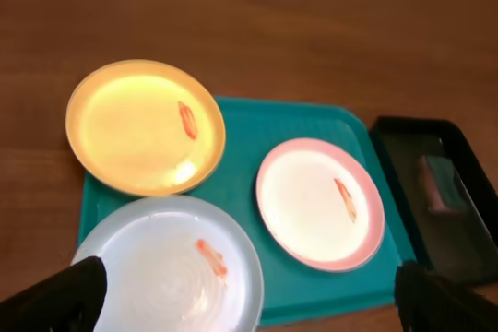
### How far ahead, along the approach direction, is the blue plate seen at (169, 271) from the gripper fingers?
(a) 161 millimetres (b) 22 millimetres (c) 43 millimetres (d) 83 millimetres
a

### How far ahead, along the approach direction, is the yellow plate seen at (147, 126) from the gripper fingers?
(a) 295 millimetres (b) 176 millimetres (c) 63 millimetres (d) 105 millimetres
a

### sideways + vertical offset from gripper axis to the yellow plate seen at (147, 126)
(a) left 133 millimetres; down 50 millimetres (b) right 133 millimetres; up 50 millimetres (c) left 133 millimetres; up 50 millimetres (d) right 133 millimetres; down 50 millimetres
a

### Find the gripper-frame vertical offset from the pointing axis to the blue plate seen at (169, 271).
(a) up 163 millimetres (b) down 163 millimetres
b

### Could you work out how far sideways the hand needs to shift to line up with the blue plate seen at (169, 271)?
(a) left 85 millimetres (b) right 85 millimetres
a

